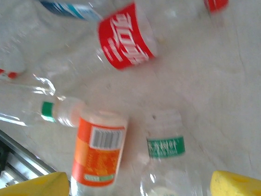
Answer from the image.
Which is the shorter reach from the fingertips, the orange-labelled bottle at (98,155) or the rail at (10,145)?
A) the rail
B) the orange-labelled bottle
B)

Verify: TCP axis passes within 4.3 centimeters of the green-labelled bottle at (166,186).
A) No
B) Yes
A)

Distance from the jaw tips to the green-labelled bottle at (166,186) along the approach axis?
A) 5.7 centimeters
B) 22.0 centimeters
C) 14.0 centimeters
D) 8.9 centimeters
A)

